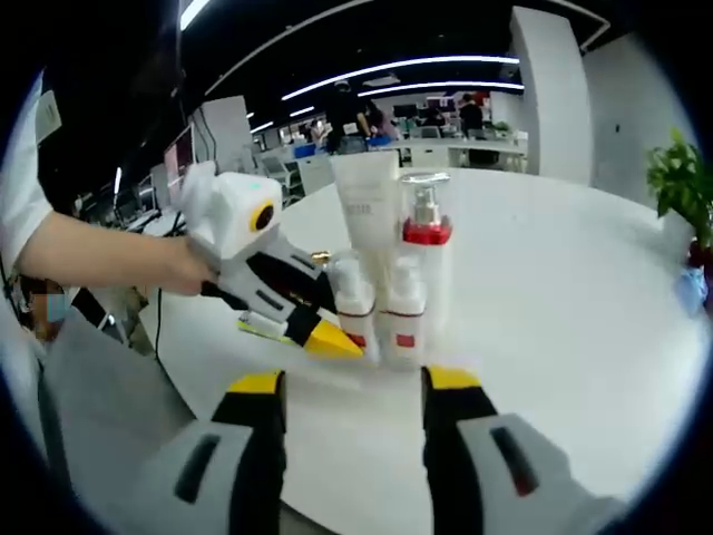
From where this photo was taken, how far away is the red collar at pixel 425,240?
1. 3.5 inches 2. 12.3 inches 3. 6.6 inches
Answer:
3
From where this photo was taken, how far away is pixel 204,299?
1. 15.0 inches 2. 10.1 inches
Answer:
1
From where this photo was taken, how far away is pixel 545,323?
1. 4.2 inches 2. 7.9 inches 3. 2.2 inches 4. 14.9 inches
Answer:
2
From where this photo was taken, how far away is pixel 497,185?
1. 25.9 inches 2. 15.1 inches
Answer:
1
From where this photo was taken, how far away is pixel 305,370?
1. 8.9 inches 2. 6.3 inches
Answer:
1
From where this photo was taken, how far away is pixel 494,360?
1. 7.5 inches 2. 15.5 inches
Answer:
1
